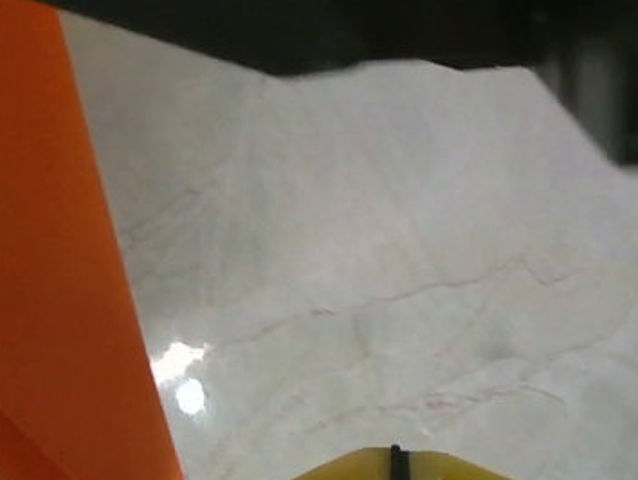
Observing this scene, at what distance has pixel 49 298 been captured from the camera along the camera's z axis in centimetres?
10.5

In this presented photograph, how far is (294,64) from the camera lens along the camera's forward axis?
0.051 m

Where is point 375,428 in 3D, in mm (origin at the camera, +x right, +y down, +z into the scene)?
(13, 42, 158)

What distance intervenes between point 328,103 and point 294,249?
2.9cm

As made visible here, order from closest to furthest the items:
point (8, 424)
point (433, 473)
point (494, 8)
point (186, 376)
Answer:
point (494, 8), point (433, 473), point (8, 424), point (186, 376)

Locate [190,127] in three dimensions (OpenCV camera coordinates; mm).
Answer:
(-21, -18, 118)

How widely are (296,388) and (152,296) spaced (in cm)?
3.8

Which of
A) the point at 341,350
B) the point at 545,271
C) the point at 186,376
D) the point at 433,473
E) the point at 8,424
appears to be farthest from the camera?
the point at 545,271

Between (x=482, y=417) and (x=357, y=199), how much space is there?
0.079m

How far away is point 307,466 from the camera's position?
14.5cm

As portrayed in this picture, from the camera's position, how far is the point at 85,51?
105mm

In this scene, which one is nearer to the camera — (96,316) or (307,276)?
(96,316)

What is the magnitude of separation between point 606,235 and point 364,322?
0.116 m

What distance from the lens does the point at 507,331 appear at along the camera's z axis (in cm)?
19.1

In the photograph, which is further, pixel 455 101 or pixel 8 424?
pixel 455 101

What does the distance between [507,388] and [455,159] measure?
70mm

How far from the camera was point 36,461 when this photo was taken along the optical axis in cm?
10.7

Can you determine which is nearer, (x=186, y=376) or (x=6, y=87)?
(x=6, y=87)

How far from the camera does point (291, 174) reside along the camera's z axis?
13.4cm

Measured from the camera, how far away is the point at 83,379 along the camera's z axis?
110mm

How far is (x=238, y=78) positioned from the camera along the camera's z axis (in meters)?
0.123

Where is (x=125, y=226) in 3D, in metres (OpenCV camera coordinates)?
(-0.030, -0.002, 0.113)

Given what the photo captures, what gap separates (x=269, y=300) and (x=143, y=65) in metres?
0.047
